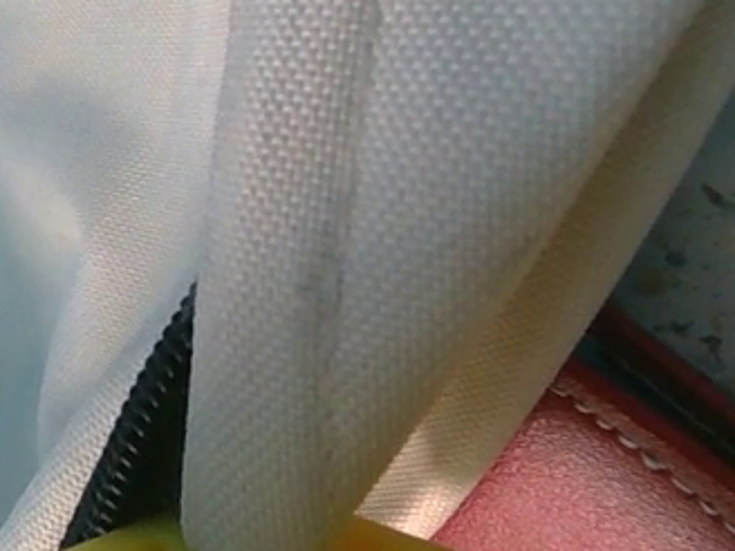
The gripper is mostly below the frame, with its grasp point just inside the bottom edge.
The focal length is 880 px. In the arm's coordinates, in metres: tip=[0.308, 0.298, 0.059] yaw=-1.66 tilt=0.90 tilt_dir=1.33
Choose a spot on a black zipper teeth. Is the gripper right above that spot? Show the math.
Black zipper teeth: at (142, 440)
Spot straight below the gripper: (373, 482)
Offset right in the image ≈ -0.004 m
Offset up in the image ≈ 0.017 m
Image right, in the arm's axes = (cos(yaw), sin(yaw)) = (cos(-1.66), sin(-1.66)) = (-0.089, -0.996)
Image up, in the arm's axes = (-sin(yaw), cos(yaw)) = (0.996, -0.089)
Move = offset right × image right + offset up × image up = -0.004 × (-0.089, -0.996) + 0.017 × (0.996, -0.089) = (0.017, 0.002) m
Target = tip + move = (0.308, 0.298) + (0.017, 0.002) = (0.325, 0.300) m
Distance to move = √(0.017² + 0.002²) = 0.017 m
Lined up (within 0.02 m)? 0.017 < 0.02, so yes
